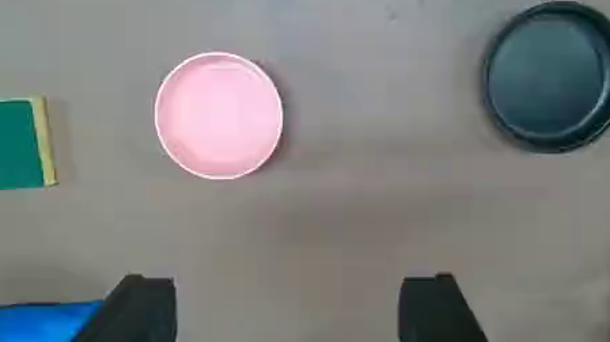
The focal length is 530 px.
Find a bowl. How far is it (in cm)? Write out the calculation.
Pixel: (218, 114)
Opposite edges: (154, 116), (283, 116)
Span in the image = 283 - 154 = 129 px
Physical span ~ 13.5 cm
Depth = focal length * physical span / span in the image = 530 * 13.5 / 129 = 55.5 cm
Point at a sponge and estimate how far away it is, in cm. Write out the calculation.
Pixel: (14, 143)
Opposite edges: (8, 99), (20, 189)
Span in the image = sqrt((20 - 8)**2 + (189 - 99)**2) = 91 px
Physical span ~ 10.3 cm
Depth = focal length * physical span / span in the image = 530 * 10.3 / 91 = 60.0 cm
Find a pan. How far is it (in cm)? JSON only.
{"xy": [557, 76], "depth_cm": 58.9}
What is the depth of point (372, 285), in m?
0.630
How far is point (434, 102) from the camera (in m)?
0.598
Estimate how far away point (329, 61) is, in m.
0.592
